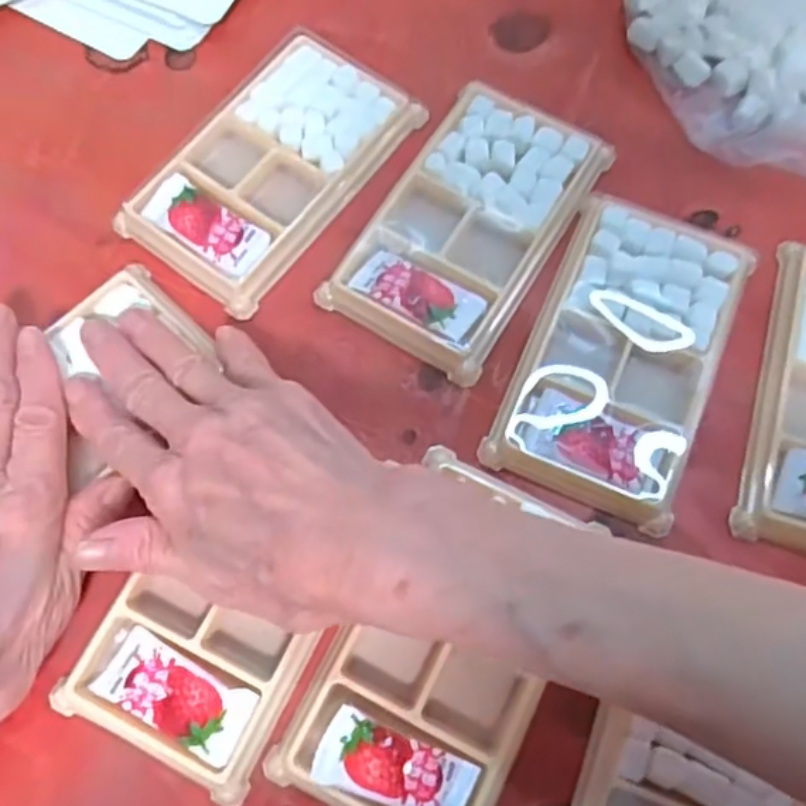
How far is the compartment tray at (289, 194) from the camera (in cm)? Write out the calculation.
Endpoints: (362, 67), (178, 273)
Physical size ~ 12.9 cm
Size in pixels = sqrt((362 - 178)**2 + (273 - 67)**2) = 276 px
Focal length ~ 790 px
Depth = focal length * physical size / size in pixels = 790 * 12.9 / 276 = 36.9 cm
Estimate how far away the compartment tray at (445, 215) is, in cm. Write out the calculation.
Endpoints: (537, 110), (391, 343)
Physical size ~ 12.4 cm
Size in pixels = sqrt((537 - 391)**2 + (343 - 110)**2) = 275 px
Depth = focal length * physical size / size in pixels = 790 * 12.4 / 275 = 35.6 cm
